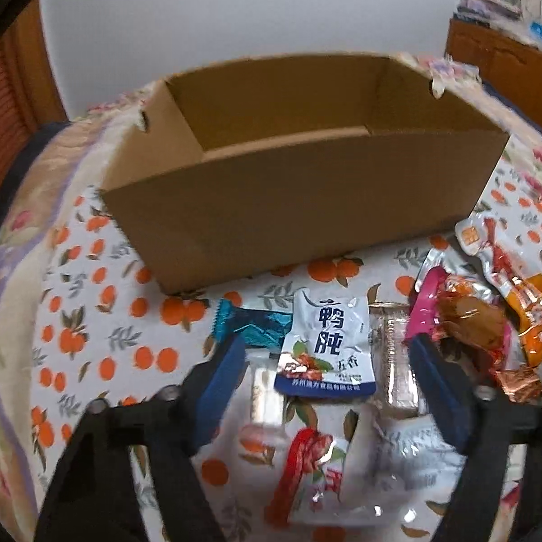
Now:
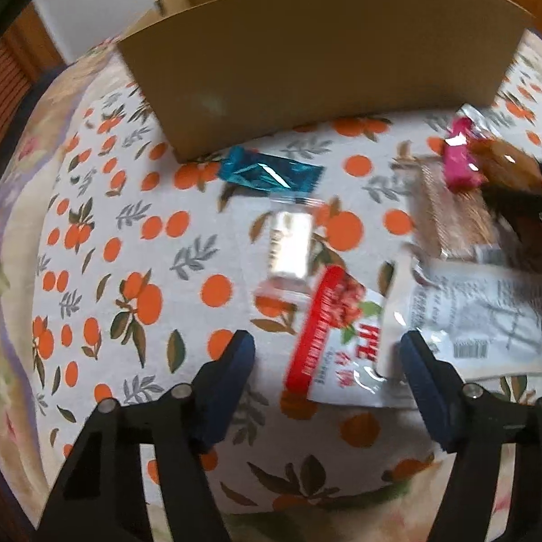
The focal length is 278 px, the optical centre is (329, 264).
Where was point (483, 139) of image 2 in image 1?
[448, 288]
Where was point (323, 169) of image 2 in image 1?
[296, 318]
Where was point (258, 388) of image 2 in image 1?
[245, 505]
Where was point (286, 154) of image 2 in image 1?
[263, 302]
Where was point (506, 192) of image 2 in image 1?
[465, 343]
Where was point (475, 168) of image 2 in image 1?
[437, 321]
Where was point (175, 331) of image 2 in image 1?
hidden
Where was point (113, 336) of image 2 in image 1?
hidden
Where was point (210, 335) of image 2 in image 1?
[203, 462]
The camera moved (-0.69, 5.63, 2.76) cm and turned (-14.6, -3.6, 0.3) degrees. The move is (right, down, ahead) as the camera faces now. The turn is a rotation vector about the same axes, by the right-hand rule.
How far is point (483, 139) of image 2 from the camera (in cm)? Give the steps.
Same point in image 1: (448, 288)
Lens distortion: too large to triangulate
Depth by eye ≈ 15.8 cm
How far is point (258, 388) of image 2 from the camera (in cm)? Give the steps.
Same point in image 1: (245, 505)
Lens distortion: too large to triangulate
Depth by eye ≈ 14.0 cm
